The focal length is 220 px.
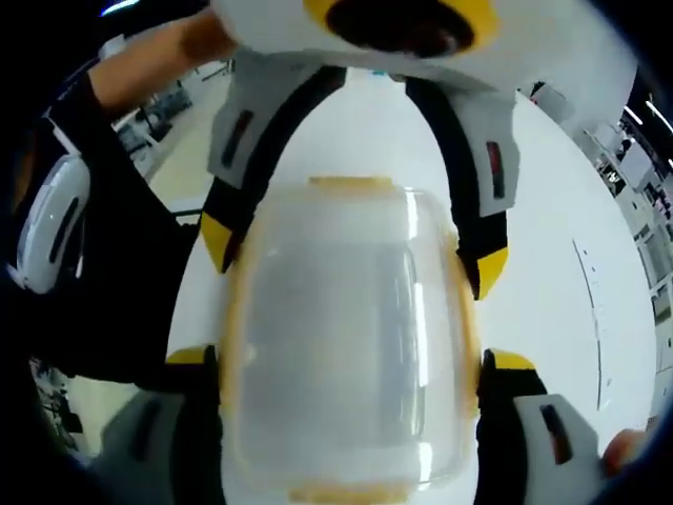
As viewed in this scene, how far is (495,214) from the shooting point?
0.297 feet

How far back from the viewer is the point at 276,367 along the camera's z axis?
0.547ft

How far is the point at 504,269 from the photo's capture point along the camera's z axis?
210 millimetres

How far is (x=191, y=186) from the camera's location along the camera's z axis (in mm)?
1363

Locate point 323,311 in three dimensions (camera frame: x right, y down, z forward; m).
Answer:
(-0.022, 0.050, 0.192)

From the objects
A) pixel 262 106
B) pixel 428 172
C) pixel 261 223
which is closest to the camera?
pixel 262 106

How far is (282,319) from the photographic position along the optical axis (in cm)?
18.9

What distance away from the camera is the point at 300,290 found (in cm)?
20.2

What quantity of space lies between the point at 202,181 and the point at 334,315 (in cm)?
175.7

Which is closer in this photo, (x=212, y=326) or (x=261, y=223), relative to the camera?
(x=212, y=326)

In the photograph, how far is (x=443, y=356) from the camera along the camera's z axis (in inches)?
6.68

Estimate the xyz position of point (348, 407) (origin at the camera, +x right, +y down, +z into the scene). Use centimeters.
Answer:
(0.1, 12.4, 15.1)

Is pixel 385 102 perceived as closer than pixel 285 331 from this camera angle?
No

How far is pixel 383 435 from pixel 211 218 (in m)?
0.199

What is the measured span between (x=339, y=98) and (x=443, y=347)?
523mm

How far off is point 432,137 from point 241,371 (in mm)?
439

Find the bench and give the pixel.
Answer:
(547, 284)

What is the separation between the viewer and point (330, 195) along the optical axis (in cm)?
26.1
